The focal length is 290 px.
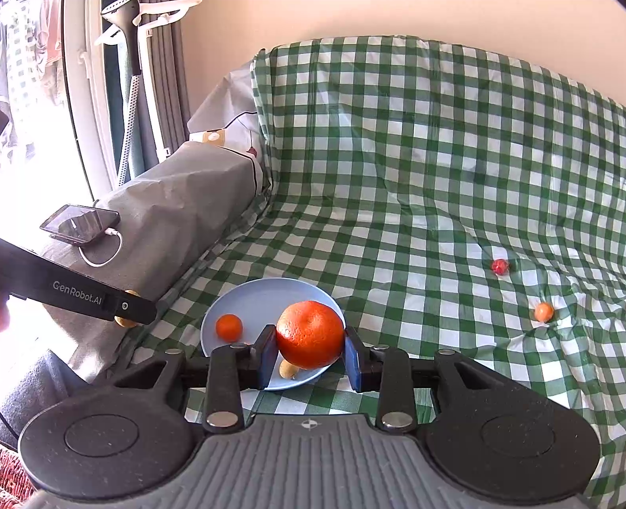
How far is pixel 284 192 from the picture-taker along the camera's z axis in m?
0.697

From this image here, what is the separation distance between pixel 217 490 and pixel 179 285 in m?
0.459

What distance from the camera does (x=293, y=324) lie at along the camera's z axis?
0.126 meters

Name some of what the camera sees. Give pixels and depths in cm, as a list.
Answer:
- big orange [310,333]: 12.2 cm

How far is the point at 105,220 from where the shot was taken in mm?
337

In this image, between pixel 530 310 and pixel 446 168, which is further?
pixel 446 168

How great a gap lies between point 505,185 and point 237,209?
1.964 ft

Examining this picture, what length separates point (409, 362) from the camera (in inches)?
3.27

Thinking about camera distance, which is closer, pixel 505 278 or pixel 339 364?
pixel 339 364

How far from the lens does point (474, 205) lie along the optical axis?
585 mm

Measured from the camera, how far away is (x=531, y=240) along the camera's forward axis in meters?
0.535

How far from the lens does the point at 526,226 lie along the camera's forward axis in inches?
21.62

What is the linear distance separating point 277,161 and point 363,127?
0.214 m

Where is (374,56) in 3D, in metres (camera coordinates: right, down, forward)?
(0.142, -0.458, 0.566)

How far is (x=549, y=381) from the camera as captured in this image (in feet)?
0.947

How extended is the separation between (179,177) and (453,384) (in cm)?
50.7

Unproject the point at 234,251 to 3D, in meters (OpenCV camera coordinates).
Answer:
(-0.148, -0.005, 0.544)

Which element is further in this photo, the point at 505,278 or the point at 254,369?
the point at 505,278
